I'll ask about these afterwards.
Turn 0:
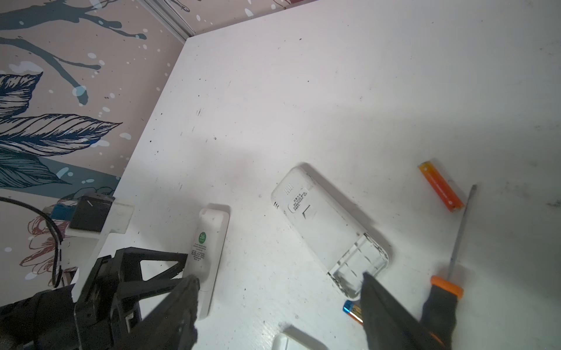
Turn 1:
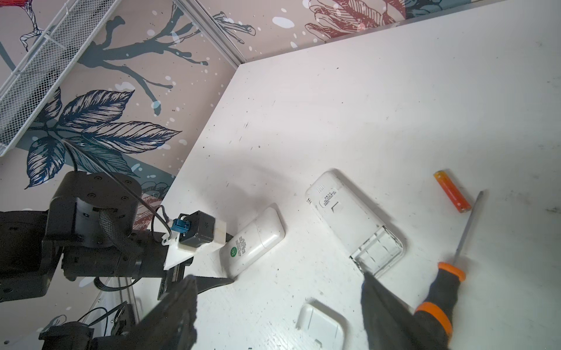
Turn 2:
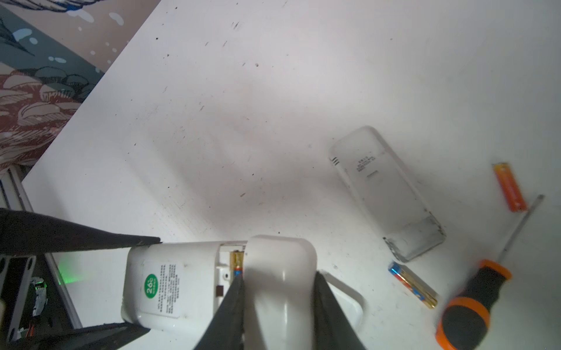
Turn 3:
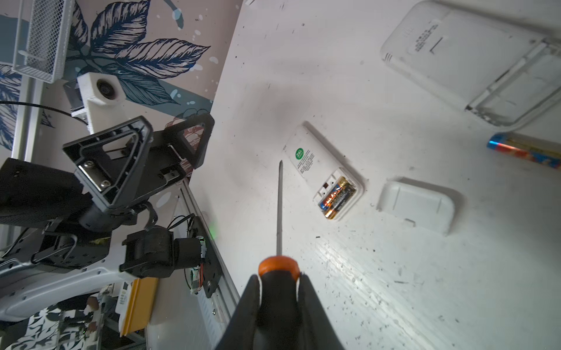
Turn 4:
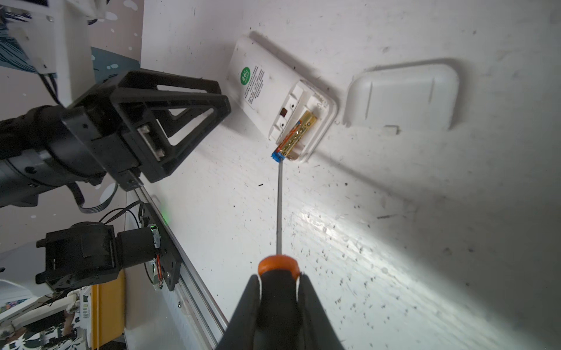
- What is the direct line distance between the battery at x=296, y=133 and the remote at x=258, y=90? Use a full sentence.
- The battery at x=296, y=133 and the remote at x=258, y=90 sit about 5.4 cm from each other.
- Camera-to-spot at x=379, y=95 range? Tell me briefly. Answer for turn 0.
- The spot at x=379, y=95 is at a depth of 22.4 cm.
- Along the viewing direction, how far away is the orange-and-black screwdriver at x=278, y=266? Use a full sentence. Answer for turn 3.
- From where the picture was taken, the orange-and-black screwdriver at x=278, y=266 is about 8.5 cm away.
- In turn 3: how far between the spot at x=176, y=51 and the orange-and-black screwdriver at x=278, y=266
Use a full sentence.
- The orange-and-black screwdriver at x=278, y=266 lies at a distance from the spot at x=176, y=51 of about 66.5 cm.
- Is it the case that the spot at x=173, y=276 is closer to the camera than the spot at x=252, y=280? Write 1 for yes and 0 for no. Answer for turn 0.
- 0
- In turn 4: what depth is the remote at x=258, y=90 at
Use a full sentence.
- As far as I can tell, the remote at x=258, y=90 is 16.7 cm from the camera.
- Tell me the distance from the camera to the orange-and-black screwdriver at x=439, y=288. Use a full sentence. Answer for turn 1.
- Relative to the camera, the orange-and-black screwdriver at x=439, y=288 sits at a depth of 16.8 cm.
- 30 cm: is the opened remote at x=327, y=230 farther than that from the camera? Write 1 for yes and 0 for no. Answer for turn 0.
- 0
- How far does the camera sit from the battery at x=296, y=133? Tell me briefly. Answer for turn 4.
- The battery at x=296, y=133 sits 14.4 cm from the camera.
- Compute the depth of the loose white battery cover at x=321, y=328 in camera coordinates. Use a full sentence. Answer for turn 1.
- Looking through the camera, the loose white battery cover at x=321, y=328 is about 22.1 cm away.
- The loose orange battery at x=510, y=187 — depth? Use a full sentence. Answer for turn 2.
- In camera coordinates, the loose orange battery at x=510, y=187 has a depth of 17.9 cm.
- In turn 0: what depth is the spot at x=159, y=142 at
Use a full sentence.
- From the lens, the spot at x=159, y=142 is about 47.3 cm away.
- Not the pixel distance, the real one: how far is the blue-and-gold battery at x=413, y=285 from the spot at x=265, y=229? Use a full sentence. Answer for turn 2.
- The spot at x=265, y=229 lies at a distance from the blue-and-gold battery at x=413, y=285 of about 15.6 cm.
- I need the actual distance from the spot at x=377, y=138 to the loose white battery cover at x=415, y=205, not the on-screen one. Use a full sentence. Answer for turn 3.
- distance from the spot at x=377, y=138 to the loose white battery cover at x=415, y=205 is roughly 7.2 cm
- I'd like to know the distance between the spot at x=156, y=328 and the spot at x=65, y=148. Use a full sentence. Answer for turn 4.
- Taking depth into account, the spot at x=156, y=328 and the spot at x=65, y=148 are 45.7 cm apart.
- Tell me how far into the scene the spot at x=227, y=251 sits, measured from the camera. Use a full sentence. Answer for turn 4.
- The z-distance from the camera to the spot at x=227, y=251 is 23.9 cm.
